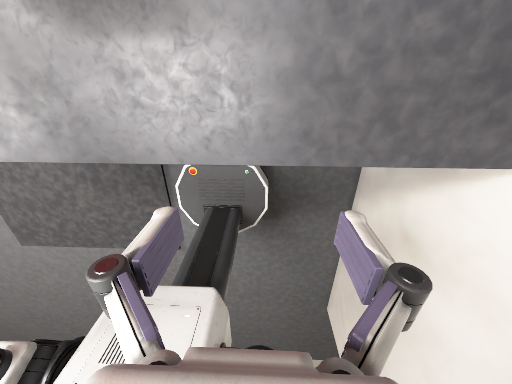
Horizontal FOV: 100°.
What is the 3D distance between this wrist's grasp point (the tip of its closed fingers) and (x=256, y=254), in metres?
1.783

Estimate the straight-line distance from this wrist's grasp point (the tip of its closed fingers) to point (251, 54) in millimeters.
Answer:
407

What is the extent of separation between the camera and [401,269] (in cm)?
8.6

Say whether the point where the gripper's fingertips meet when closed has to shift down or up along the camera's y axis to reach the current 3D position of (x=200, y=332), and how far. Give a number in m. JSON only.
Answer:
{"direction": "down", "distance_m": 0.296}

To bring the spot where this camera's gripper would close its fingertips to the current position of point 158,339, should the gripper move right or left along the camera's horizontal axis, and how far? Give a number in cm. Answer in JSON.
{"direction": "left", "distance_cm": 3.4}

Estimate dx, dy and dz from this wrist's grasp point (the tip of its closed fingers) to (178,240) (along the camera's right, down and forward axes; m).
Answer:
(-0.049, 0.009, -0.003)

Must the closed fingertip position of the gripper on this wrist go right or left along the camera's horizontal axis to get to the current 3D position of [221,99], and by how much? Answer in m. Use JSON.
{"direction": "left", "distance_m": 0.076}

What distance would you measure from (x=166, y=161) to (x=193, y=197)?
789 millimetres

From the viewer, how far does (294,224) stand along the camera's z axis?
1.676 meters

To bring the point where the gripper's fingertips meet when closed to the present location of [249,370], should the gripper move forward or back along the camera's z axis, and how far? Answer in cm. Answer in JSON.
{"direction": "back", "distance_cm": 8.7}

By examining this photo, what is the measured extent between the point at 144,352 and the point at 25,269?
9.924ft

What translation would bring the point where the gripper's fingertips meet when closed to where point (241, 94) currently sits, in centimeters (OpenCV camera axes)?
(-3.2, -22.7, 32.1)

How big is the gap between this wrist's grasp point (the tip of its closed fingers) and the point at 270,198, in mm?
1444

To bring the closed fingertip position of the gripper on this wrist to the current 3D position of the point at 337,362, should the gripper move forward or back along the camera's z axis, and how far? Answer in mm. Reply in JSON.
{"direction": "back", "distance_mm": 76}

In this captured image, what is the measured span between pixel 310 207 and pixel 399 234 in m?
0.643

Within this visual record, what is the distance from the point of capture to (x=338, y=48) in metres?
0.411

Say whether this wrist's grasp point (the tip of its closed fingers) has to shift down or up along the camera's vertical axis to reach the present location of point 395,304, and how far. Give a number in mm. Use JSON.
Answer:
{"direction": "down", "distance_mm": 19}

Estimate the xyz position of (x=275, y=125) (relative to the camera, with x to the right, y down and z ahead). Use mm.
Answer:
(44, -149, 483)

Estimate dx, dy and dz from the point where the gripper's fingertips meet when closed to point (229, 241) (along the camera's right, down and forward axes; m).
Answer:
(-0.130, 0.220, 0.910)

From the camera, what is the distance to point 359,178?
1.466 metres
